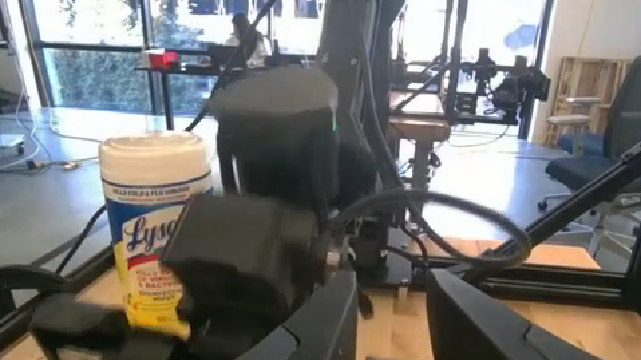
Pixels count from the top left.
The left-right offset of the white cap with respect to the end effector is 200 mm left.
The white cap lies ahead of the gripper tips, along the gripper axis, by 313 mm.
